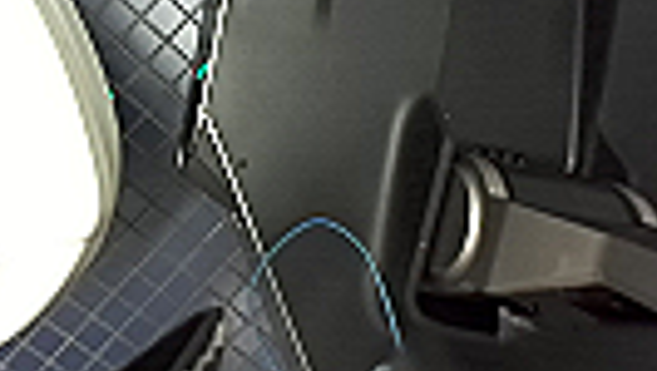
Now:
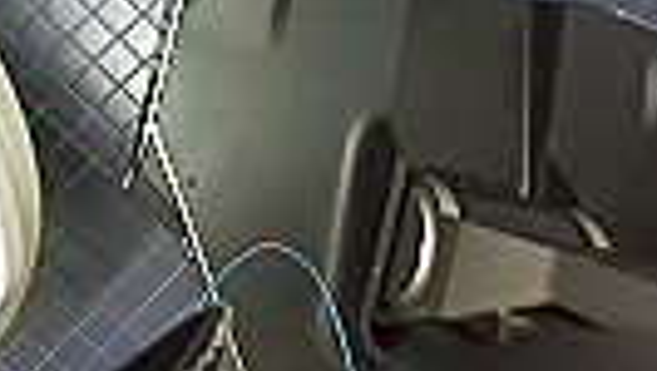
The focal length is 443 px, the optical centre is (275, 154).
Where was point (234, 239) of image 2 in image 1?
[285, 216]
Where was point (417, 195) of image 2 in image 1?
[462, 175]
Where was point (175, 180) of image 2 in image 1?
[228, 165]
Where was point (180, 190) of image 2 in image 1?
[233, 174]
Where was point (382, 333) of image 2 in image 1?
[427, 303]
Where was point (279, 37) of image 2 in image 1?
[324, 21]
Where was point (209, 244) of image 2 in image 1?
[263, 225]
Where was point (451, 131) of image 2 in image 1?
[497, 107]
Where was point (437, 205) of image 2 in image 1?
[483, 185]
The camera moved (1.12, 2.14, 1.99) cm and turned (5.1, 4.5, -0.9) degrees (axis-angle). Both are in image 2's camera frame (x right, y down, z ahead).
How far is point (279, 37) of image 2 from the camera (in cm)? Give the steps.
In image 1: (324, 21)
Lens distortion: small
Without the rotation = (324, 21) rotated by (-5.1, -4.5, 0.9) degrees = (290, 64)
Shift in y = 64 - 37 = 27 px
Pixels from centre = 64 - 154 = -90 px
Depth = (focal length * move down - pixels from centre * move ahead) / shift = (443 * 2.14 - (-90) * 1.99) / 27 = (948.02 - (-179.1)) / 27 = 1127.12 / 27 = 41.7 cm
